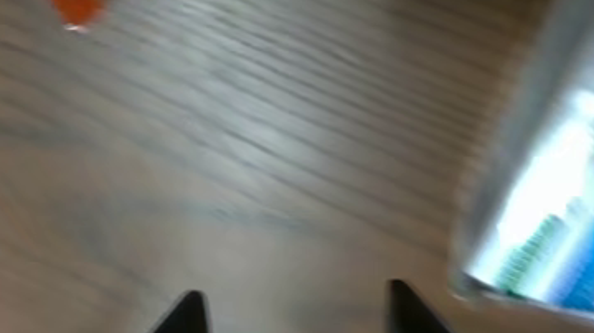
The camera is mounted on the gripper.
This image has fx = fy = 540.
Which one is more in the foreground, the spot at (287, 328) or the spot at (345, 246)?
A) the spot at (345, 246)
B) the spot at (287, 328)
A
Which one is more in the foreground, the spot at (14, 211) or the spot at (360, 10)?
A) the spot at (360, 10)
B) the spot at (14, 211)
A
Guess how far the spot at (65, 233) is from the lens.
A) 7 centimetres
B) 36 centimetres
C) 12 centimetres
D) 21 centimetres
D
